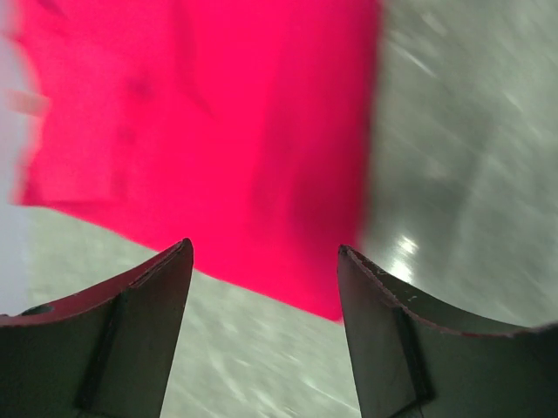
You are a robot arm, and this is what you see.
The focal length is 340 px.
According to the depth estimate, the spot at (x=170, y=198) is 12 inches from the camera.
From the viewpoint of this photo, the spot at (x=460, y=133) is 7 inches away.
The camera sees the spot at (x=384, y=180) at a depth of 8 inches.
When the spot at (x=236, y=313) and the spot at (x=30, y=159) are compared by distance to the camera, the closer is the spot at (x=236, y=313).
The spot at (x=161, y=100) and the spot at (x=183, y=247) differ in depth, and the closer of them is the spot at (x=183, y=247).
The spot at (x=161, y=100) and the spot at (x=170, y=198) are 3 inches apart.
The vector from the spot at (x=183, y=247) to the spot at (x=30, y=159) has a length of 15 inches.
